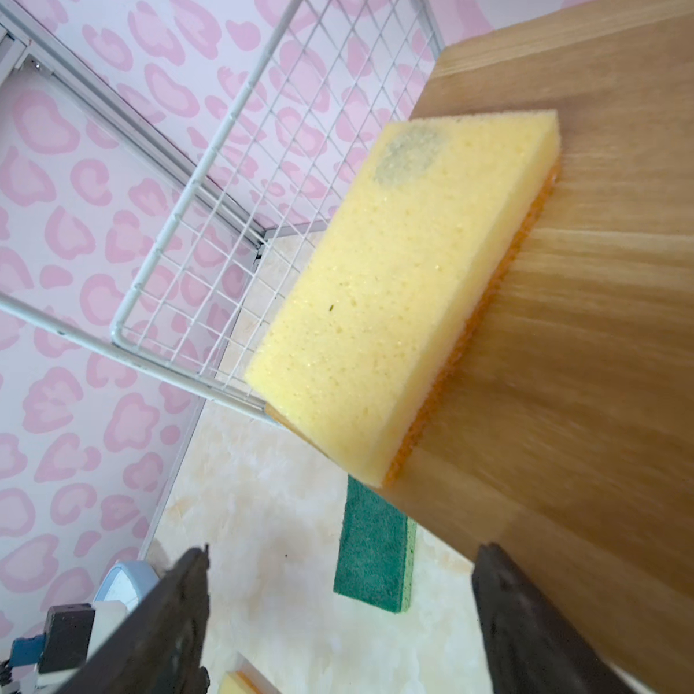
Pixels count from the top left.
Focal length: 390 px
If the image were displayed upside down on a monitor, which of the central yellow sponge @ (x=363, y=343) or the green sponge @ (x=379, y=531) would a viewer see further down the screen?
A) the green sponge B) the central yellow sponge
Answer: B
Reading the image line by line, starting at the top like a page of text, which of the green sponge @ (x=379, y=531) or the central yellow sponge @ (x=363, y=343) comes earlier?
A) the green sponge B) the central yellow sponge
Answer: B
